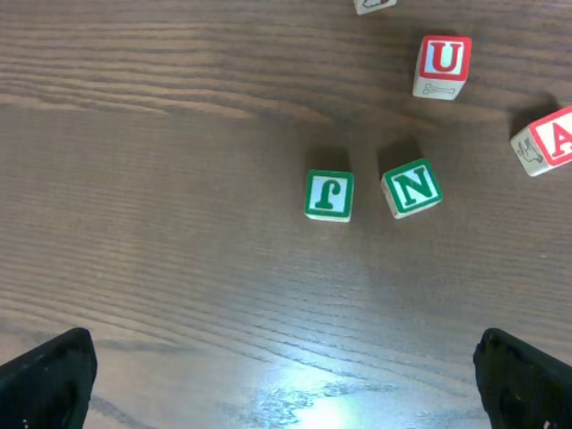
[request] Which of these two is further from the camera: the surface at (144, 87), the surface at (549, 201)?
[reply] surface at (144, 87)
